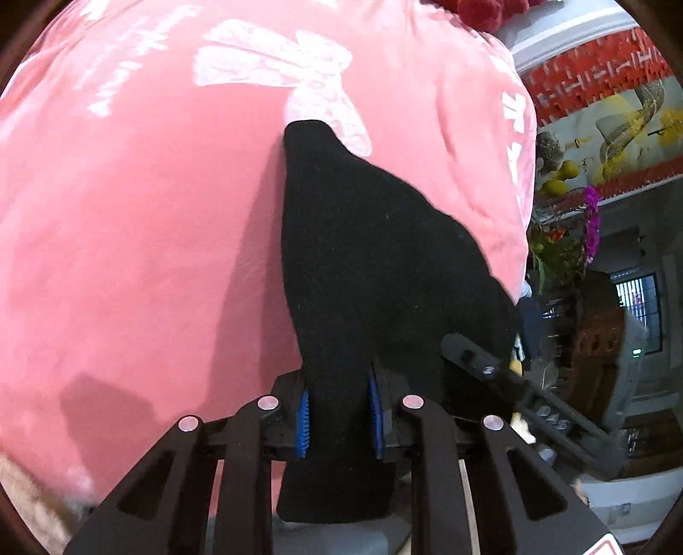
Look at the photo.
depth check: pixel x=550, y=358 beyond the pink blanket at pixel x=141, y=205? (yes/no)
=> Yes
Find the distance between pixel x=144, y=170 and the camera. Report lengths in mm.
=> 144 mm
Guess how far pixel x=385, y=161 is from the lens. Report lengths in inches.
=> 11.8 in
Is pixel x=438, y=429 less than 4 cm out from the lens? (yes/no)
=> No
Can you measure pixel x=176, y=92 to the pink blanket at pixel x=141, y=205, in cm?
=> 12.5 cm
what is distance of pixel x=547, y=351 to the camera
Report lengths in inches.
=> 97.5 in
